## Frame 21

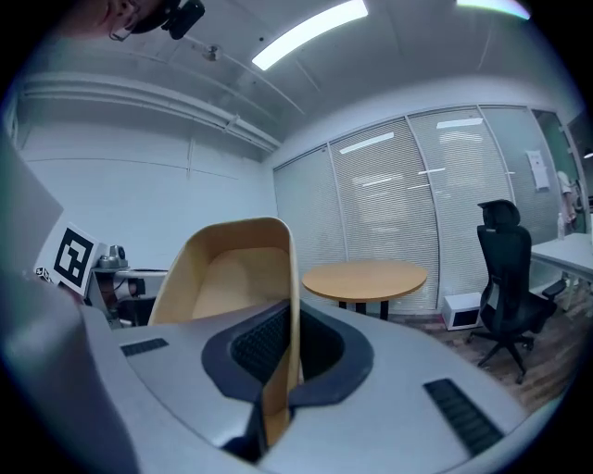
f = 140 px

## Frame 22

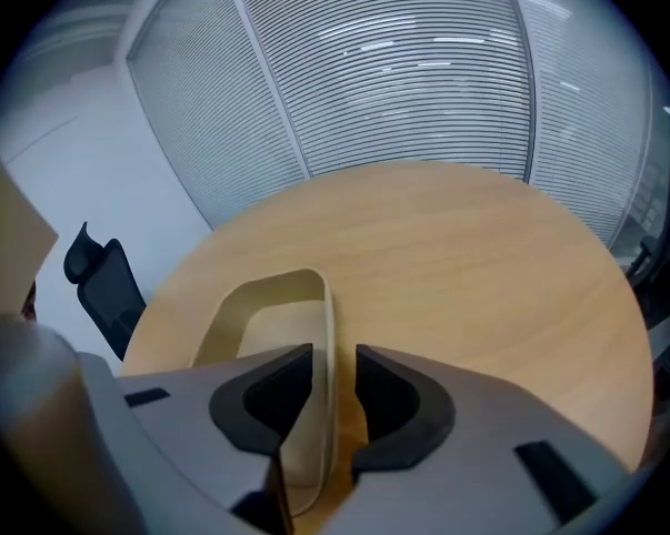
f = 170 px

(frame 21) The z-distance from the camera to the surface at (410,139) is 117 cm.
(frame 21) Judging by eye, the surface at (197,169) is 160 cm from the camera.
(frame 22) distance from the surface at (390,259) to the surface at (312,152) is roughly 76 cm
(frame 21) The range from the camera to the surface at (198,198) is 159 cm.
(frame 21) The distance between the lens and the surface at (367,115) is 142 cm.
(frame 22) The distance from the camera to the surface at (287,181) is 85 cm.
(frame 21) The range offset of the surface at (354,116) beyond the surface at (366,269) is 41 cm.
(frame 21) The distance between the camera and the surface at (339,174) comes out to 174 cm.
